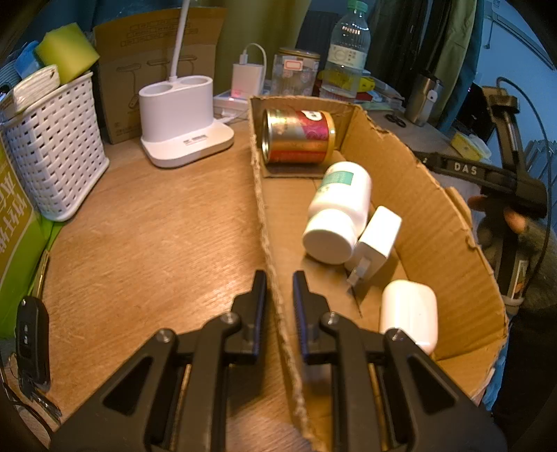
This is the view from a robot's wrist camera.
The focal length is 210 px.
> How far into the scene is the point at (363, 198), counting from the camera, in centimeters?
around 13.8 cm
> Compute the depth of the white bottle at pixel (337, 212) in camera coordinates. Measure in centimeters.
around 13.2 cm
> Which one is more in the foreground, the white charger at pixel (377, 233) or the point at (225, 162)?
the white charger at pixel (377, 233)
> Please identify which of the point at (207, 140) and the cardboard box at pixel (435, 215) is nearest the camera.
the cardboard box at pixel (435, 215)
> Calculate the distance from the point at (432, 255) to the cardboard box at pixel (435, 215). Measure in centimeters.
around 2.9 cm
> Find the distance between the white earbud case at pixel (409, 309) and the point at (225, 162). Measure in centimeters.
around 20.7 cm
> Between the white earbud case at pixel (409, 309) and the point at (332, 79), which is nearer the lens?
the white earbud case at pixel (409, 309)
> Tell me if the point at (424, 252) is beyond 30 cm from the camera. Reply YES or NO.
NO
